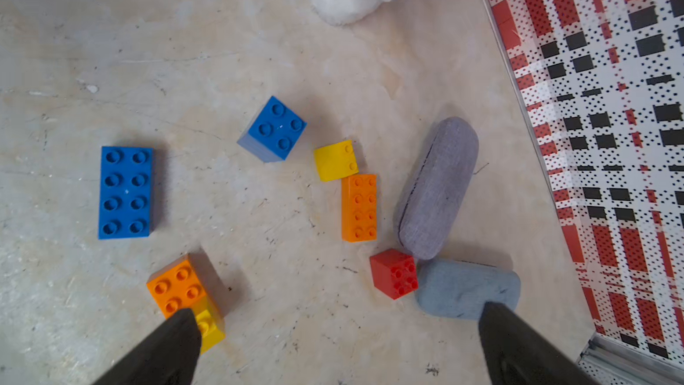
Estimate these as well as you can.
### Is it at most 4.1 in in a straight line from the gripper's fingertips to the flat blue brick seen at (125, 193)?
no

### Moving the orange brick seen at (358, 207) toward the flat blue brick seen at (125, 193): is that a move to the left or to the right in this view?
left

